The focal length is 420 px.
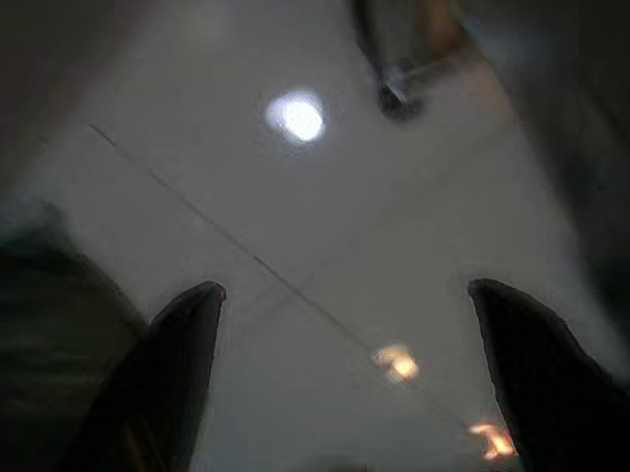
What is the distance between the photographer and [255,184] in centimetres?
60.5

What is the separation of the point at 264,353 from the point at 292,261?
211mm

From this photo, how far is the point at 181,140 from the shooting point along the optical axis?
56.2 cm

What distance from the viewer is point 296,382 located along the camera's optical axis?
0.808m

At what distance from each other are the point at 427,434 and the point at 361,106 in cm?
69.4

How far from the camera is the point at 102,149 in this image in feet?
1.830

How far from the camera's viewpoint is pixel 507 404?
0.085 meters

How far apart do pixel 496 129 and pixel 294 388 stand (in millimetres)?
580

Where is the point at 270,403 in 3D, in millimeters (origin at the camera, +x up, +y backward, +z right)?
(-325, -809, -86)

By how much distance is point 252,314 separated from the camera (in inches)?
28.85

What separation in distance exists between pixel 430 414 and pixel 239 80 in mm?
730

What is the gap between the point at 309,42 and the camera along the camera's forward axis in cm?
51.2

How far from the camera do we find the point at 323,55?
52.2 cm

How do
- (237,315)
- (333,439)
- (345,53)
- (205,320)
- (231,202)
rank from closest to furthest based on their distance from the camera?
(205,320) < (345,53) < (231,202) < (237,315) < (333,439)

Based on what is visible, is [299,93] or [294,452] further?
[294,452]

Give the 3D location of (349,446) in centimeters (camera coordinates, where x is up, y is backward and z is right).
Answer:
(-44.4, -87.4, 7.3)

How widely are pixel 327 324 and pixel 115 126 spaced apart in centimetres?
46.9

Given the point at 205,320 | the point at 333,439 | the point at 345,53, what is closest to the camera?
the point at 205,320

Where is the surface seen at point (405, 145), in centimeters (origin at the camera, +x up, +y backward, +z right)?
(12.8, -58.9, 12.8)

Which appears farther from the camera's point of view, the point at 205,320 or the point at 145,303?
the point at 145,303

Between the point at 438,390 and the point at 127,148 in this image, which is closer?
the point at 127,148

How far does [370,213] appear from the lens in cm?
64.6

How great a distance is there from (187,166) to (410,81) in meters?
0.321
